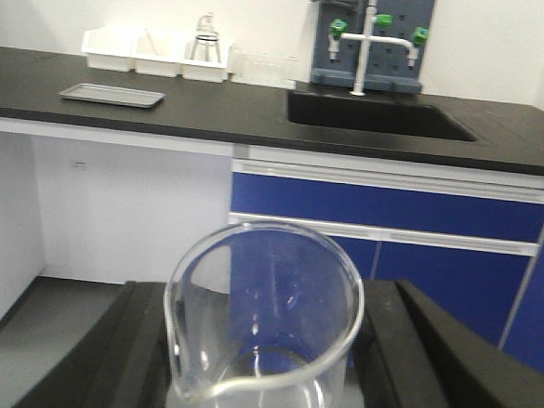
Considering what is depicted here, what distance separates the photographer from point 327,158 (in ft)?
3.587

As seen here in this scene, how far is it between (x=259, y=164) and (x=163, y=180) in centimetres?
52.0

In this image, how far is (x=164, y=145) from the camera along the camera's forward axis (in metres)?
1.083

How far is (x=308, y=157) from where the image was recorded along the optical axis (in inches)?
43.05

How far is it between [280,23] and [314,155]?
30.88 inches

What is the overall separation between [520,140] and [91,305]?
1.439m

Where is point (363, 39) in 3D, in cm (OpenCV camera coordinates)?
(30.0, -54.3, 151.6)

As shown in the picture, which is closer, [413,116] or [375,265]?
[375,265]

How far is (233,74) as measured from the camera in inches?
65.56

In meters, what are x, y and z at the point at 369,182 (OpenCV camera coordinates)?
(0.237, -0.052, 1.122)

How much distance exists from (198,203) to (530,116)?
1.152 metres

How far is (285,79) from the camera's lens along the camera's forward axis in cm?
160.3

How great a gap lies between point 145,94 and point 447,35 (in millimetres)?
1102

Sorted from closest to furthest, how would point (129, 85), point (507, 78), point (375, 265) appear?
1. point (375, 265)
2. point (129, 85)
3. point (507, 78)

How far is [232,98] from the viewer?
136.3 cm

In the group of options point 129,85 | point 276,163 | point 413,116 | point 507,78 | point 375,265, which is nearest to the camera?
point 276,163

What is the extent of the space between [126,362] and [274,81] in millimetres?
1581

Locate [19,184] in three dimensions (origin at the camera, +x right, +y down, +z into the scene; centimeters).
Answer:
(-77.9, -6.0, 142.0)

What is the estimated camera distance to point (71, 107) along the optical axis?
110.0 centimetres

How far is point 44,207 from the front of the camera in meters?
1.561

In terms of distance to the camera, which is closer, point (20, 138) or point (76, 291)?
point (20, 138)

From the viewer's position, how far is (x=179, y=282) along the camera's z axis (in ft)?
0.373

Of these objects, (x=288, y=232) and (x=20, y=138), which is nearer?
(x=288, y=232)
